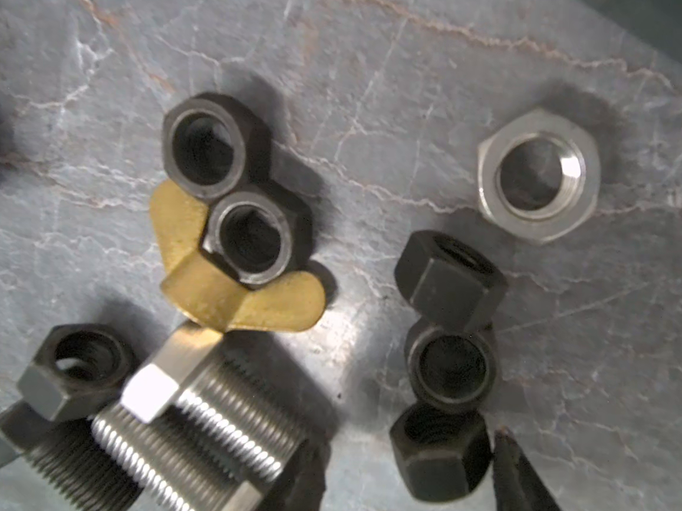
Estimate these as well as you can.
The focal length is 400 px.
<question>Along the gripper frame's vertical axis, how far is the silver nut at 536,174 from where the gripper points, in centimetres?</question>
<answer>The up/down move of the end effector in its own frame that lines it up with the silver nut at 536,174 is 6.0 centimetres up.</answer>
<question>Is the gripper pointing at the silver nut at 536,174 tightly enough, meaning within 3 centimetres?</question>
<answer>No.</answer>
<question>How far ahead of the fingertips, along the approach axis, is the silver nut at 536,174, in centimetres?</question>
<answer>2.5 centimetres or so.</answer>
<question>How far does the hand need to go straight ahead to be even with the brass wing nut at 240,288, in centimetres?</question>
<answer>Roughly 1.7 centimetres ahead of the tips.</answer>
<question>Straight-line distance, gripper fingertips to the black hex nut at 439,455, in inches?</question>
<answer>About 0.4 inches.</answer>
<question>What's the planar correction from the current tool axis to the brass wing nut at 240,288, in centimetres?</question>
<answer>It's 4.2 centimetres to the left and 3.7 centimetres up in the gripper's frame.</answer>
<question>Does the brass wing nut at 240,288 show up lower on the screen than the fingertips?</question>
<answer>No.</answer>
